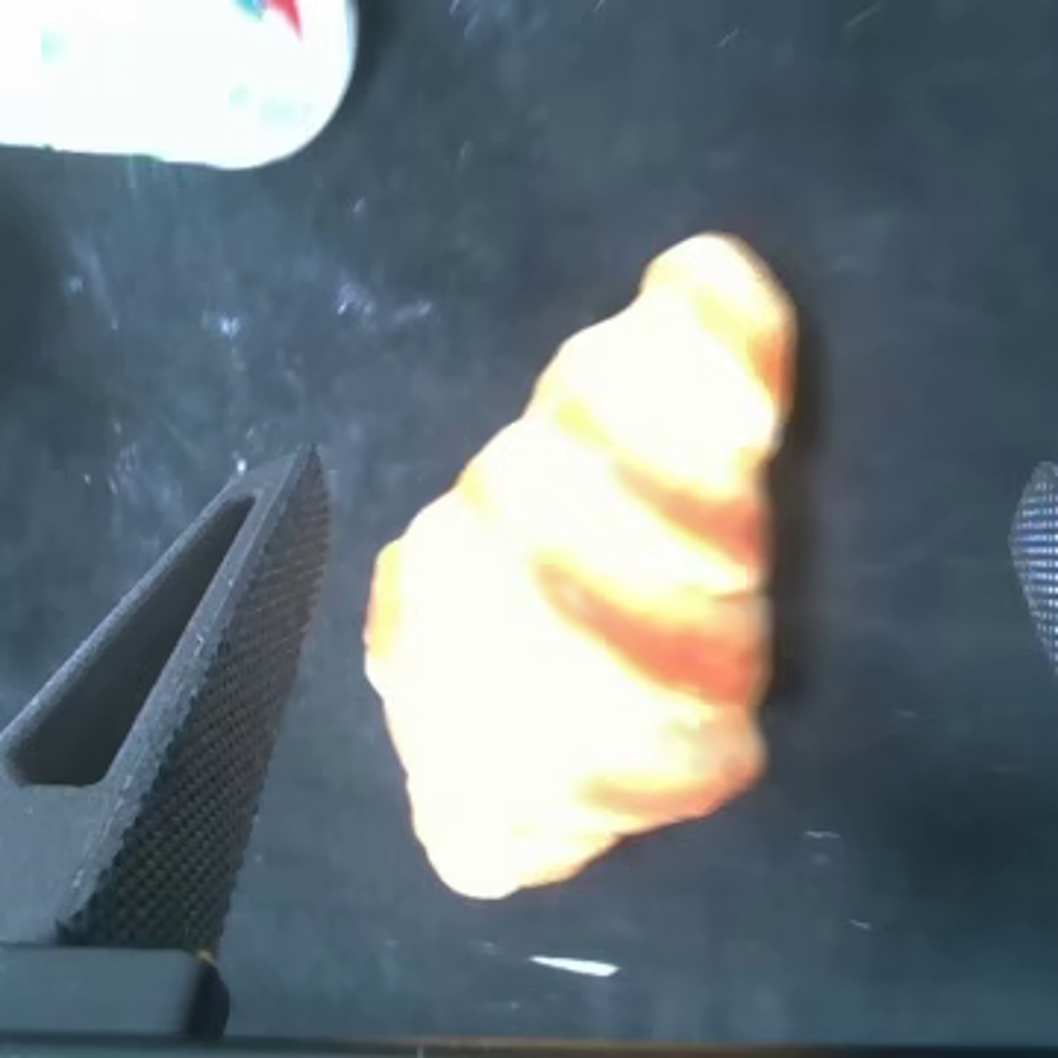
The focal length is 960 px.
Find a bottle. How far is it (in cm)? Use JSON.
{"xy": [204, 83], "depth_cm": 15.0}
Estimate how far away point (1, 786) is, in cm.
8.1
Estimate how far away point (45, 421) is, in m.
0.229
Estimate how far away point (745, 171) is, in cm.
17.9
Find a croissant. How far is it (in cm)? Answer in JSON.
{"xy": [568, 603], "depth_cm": 16.9}
